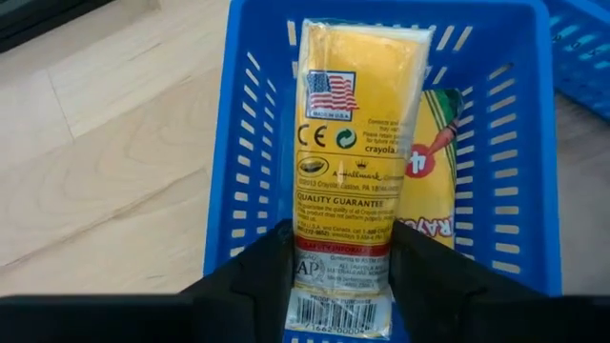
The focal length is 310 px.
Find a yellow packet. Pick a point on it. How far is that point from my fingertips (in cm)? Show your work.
Where the fingertips would meet: at (336, 229), depth ≈ 11.0 cm
Yellow packet: at (360, 61), depth ≈ 8.3 cm
Forward = object depth - fingertip depth = 8.3 - 11.0 = -2.7 cm
Right of the fingertips ≈ 0.4 cm
Down from the fingertips ≈ -5.0 cm
Straight-line distance = √(forward² + right² + down²) = √((-2.7)² + 0.4² + (-5.0)²) = 5.7 cm
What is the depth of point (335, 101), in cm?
8.5
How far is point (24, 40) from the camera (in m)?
0.180
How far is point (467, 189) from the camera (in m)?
0.139
